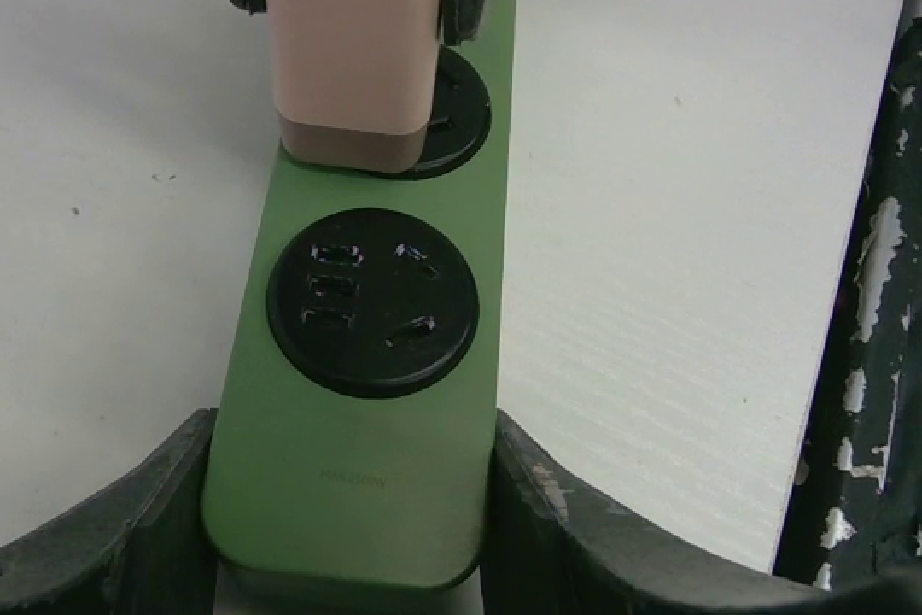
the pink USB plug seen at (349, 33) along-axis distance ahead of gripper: 2.1 cm
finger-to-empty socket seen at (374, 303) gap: 3.4 cm
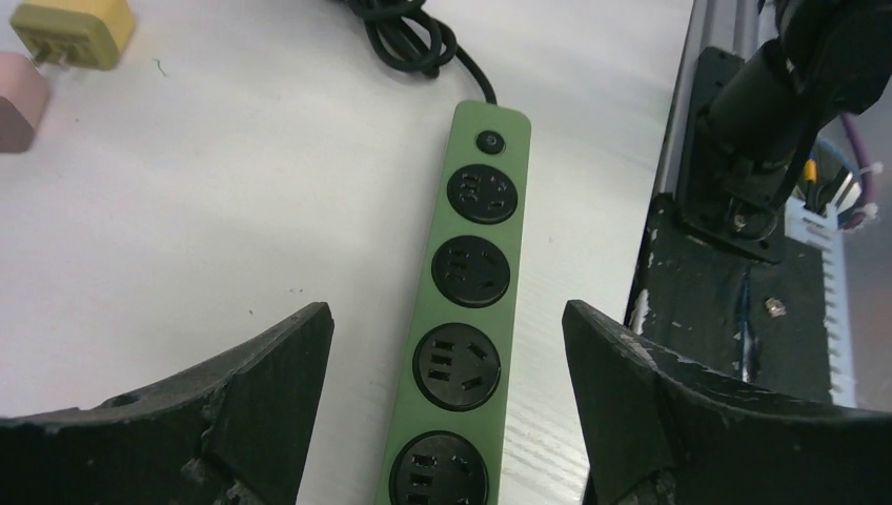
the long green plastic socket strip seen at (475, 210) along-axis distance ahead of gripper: 7.9 cm
